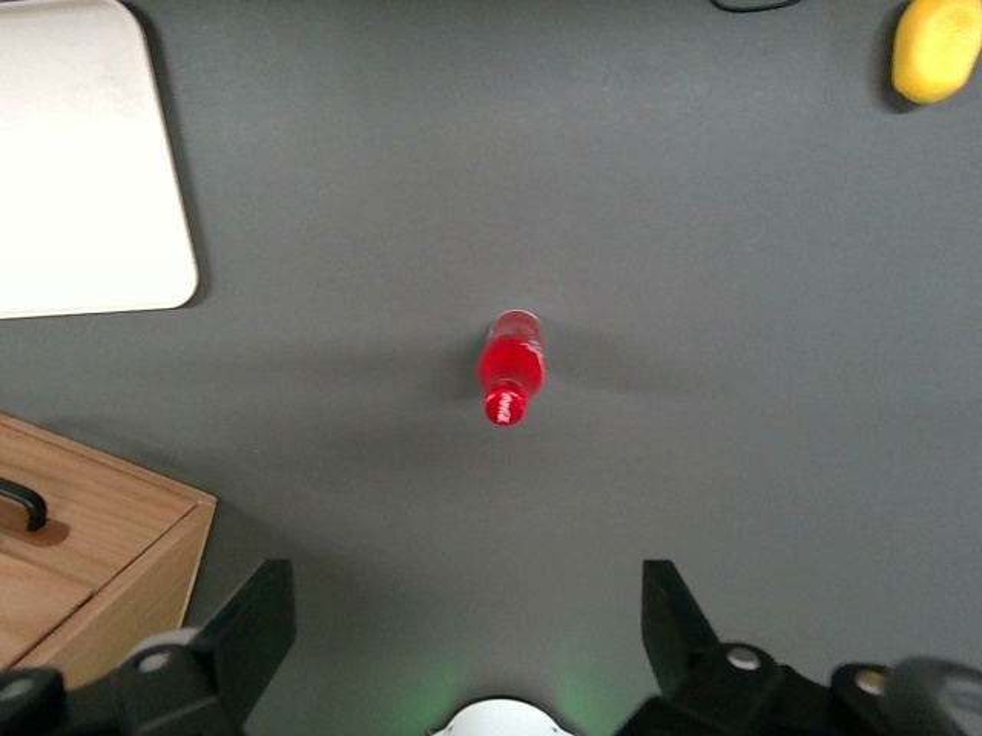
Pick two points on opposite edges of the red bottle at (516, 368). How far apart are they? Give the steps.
Actual span ≈ 5.2 cm
Opposite edges: (477, 368), (545, 368)
Span in pixels = 545 - 477 = 68 px
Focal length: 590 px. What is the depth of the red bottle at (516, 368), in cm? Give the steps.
Distance from the camera = focal length · actual span / span in pixels = 590 · 5.2 / 68 = 45.1 cm
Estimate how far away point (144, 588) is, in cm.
53.8
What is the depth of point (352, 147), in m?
0.527
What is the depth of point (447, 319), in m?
0.570
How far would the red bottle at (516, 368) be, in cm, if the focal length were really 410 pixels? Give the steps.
Distance from the camera = focal length · actual span / span in pixels = 410 · 5.2 / 68 = 31.4 cm
